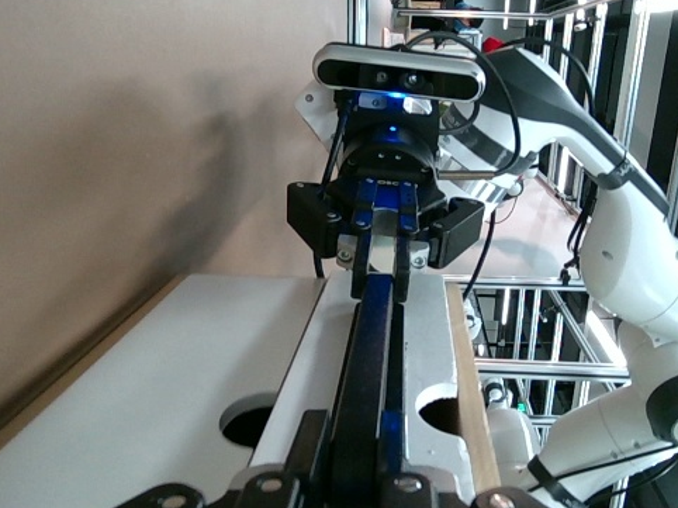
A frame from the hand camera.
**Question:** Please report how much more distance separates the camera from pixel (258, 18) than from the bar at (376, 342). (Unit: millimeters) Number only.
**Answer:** 389

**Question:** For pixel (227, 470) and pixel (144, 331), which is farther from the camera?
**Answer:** pixel (144, 331)

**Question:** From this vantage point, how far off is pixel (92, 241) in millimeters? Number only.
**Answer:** 304

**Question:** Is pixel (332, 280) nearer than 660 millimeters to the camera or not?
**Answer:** Yes

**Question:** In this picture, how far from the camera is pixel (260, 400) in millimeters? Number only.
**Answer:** 262

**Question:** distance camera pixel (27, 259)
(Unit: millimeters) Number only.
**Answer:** 256

